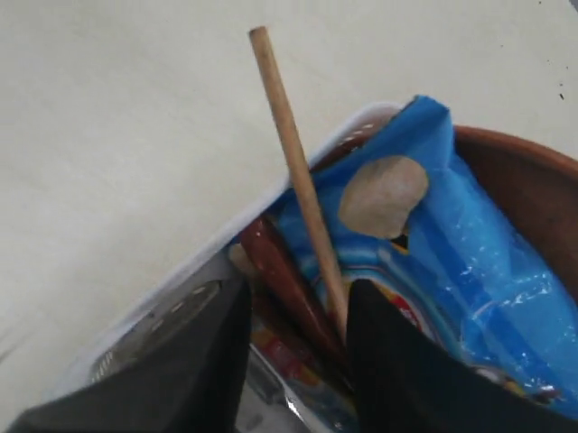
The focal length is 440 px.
distance the surface at <377, 305> and the surface at <545, 26>
That's roughly 11.6 in.
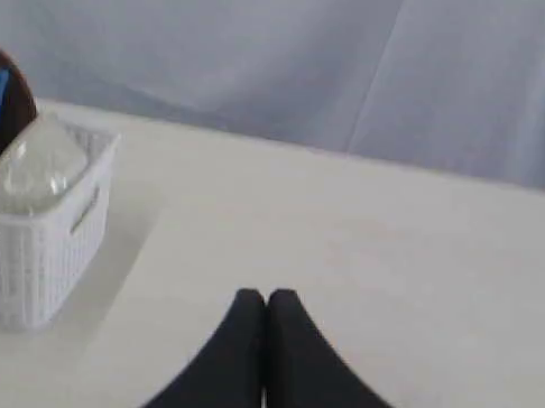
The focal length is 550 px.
distance the surface at <358, 402> and the surface at <326, 372>
That's roughly 0.4 in.
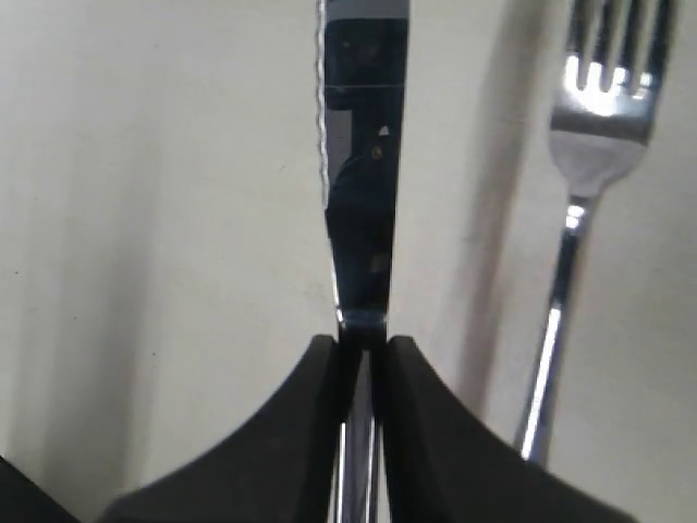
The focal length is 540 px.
distance the surface at <359, 398> and the surface at <522, 160>
That's roughly 3.4 in.
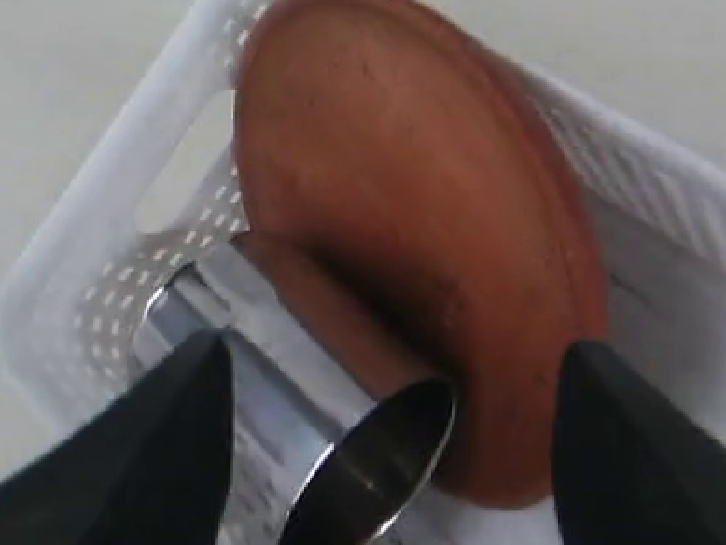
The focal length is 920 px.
distance the surface at <346, 101> and the surface at <55, 133>
That's roughly 8.6 in.
